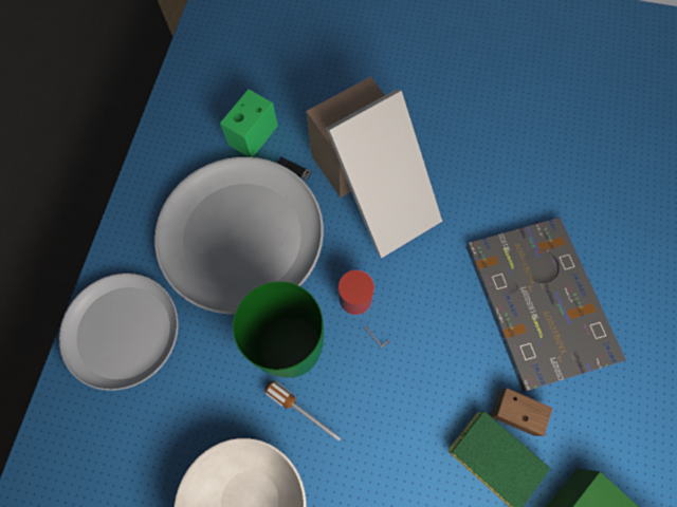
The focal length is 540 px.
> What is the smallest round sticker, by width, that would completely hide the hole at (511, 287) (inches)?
0.7
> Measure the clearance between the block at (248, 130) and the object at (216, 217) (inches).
0.4
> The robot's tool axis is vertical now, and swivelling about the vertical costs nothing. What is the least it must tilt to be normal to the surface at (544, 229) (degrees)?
0
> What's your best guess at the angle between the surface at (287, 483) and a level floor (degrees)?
47
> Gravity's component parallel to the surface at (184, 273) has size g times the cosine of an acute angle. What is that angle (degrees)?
69
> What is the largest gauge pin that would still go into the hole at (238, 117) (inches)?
0.6
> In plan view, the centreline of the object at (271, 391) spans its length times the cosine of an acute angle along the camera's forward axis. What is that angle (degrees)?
53
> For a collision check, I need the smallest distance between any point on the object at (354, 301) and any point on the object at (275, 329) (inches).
1.6
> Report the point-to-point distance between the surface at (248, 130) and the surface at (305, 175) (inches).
4.2
